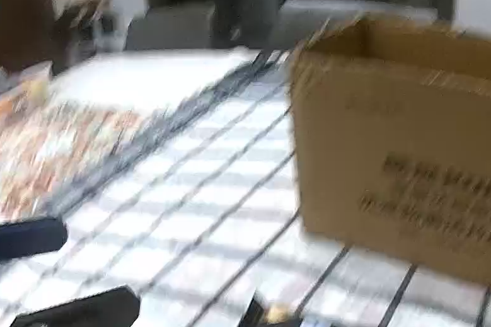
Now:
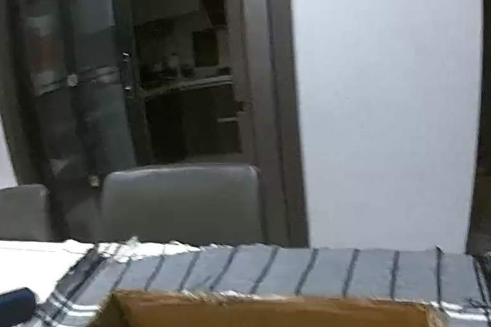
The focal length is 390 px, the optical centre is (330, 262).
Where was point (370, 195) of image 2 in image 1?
out of view
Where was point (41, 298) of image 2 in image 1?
[209, 83]
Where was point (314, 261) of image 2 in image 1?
hidden
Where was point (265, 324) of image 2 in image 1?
[490, 55]
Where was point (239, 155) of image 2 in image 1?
hidden
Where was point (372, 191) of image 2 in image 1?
out of view
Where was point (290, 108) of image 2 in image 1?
out of view
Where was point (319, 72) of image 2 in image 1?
out of view
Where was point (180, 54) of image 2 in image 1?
out of view
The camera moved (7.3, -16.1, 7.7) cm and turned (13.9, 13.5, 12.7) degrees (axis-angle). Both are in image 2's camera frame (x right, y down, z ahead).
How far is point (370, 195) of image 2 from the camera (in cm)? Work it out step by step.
Match in image 1: out of view, so can't triangulate
Estimated depth ≈ 135.4 cm
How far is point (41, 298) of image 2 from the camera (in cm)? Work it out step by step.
Match in image 1: (209, 83)
Lens distortion: too large to triangulate
Estimated depth ≈ 51.3 cm
